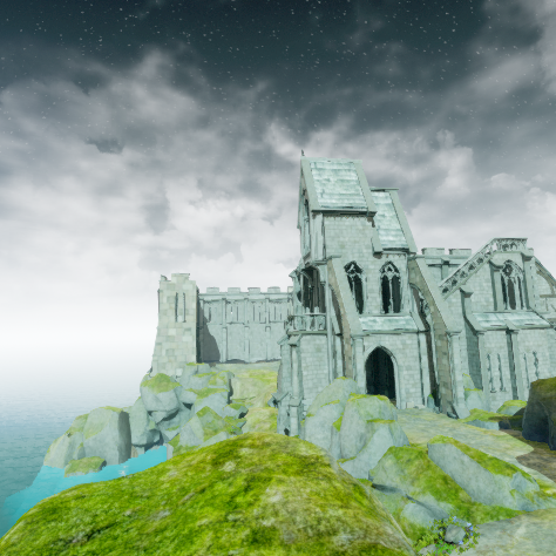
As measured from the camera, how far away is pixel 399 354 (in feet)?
95.2

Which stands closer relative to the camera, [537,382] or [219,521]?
[219,521]

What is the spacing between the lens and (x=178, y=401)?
45.6 m

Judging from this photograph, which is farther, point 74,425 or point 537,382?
point 74,425

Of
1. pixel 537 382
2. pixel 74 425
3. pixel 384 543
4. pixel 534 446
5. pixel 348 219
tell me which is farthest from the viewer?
pixel 74 425

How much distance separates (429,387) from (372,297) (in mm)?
8127

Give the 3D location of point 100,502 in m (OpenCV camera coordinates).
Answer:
(-0.98, 1.24, 2.08)

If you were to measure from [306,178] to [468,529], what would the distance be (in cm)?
2586

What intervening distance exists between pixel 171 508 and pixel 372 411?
61.1 feet

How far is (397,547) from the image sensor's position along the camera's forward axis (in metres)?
1.70

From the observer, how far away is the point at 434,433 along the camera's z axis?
2148cm

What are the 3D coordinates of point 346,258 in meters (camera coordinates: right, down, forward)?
(5.58, -1.54, 30.21)

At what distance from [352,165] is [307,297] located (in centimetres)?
1278

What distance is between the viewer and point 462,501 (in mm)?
13322

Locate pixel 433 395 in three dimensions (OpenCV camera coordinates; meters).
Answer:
(11.84, 8.97, 28.30)

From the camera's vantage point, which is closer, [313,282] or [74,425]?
[313,282]

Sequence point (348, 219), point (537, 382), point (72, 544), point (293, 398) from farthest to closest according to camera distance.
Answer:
point (348, 219) > point (293, 398) > point (537, 382) > point (72, 544)

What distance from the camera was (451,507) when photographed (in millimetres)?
13173

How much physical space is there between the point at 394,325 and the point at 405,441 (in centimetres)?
1219

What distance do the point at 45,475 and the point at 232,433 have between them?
2560 centimetres

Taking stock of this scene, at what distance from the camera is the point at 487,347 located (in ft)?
101

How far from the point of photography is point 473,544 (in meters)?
10.4

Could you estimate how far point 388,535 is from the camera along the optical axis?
178 cm
